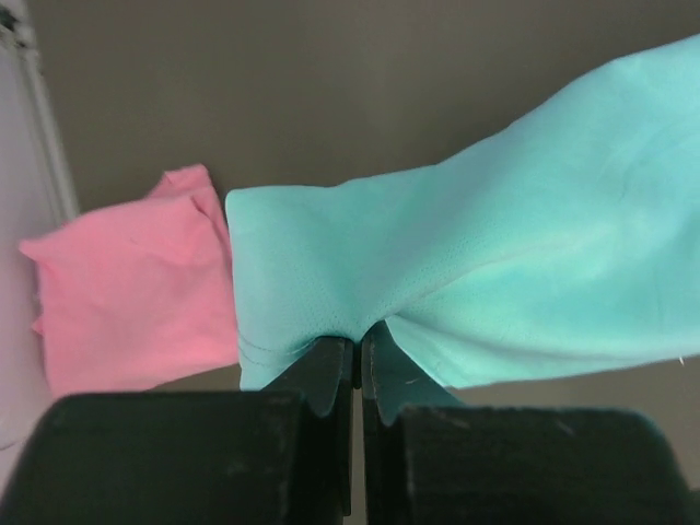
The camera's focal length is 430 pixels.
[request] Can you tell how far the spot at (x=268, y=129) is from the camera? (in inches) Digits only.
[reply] 17.3
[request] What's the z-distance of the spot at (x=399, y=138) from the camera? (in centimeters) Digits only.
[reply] 42.5
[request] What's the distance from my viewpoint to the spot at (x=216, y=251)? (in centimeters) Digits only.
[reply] 40.5
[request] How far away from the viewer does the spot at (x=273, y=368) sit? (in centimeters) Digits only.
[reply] 11.9
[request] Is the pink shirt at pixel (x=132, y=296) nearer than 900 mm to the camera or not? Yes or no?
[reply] yes
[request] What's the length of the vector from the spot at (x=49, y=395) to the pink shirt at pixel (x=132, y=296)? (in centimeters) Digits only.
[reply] 14.1
